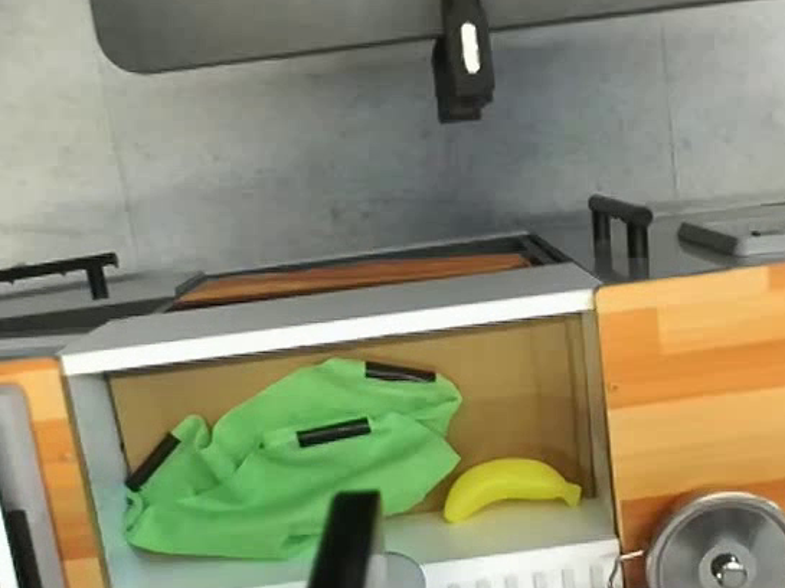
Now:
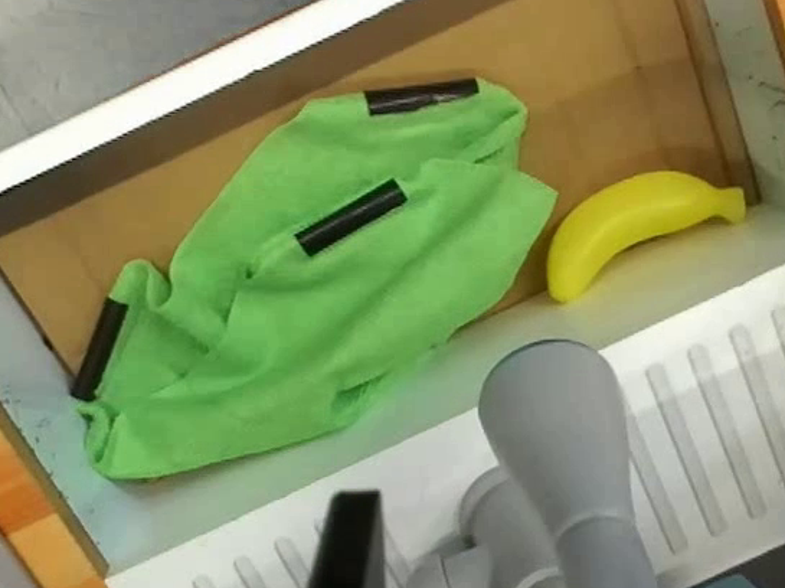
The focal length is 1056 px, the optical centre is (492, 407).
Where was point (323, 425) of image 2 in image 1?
[273, 553]
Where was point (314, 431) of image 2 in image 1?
[266, 555]
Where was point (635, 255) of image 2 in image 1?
[504, 506]
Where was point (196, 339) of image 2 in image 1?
[214, 474]
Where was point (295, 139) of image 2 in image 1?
[317, 375]
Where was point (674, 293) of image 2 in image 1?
[513, 540]
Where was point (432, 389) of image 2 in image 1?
hidden
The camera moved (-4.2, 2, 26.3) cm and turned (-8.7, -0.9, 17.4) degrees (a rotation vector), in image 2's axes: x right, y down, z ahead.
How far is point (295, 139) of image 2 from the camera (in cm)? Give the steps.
Match in image 1: (317, 375)
Lens distortion: small
Corrected for the turn = (317, 375) rotated by (8.7, 0.9, -17.4) degrees = (306, 268)
Parallax in y = 268 − 139 = 129 px
Pixels from centre = 268 − 407 = -139 px
Depth = (focal length × move down − pixels from centre × move ahead) / parallax = (1056 × 2 − (-139) × 26.3) / 129 = (2112 − (-3655.7)) / 129 = 5767.7 / 129 = 44.7 cm
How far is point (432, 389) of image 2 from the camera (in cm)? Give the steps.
Match in image 1: hidden, so can't triangulate
Estimated depth ≈ 45.7 cm
